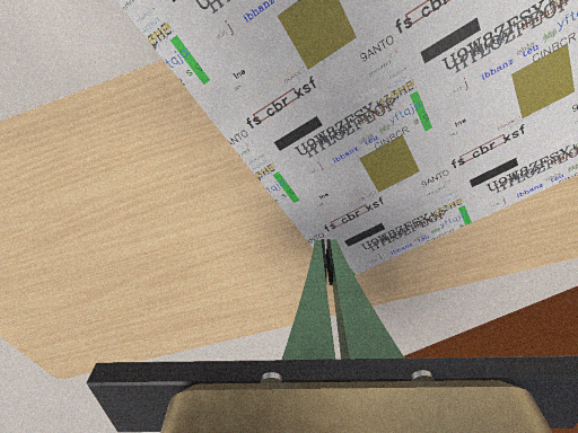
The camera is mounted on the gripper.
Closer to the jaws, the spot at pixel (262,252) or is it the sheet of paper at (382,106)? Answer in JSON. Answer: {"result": "sheet of paper at (382,106)"}
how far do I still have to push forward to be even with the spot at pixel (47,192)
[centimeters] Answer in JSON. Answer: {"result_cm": 10.0}
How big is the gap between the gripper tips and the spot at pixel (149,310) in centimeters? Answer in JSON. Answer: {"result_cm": 23.4}
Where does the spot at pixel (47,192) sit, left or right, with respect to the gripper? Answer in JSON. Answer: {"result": "left"}
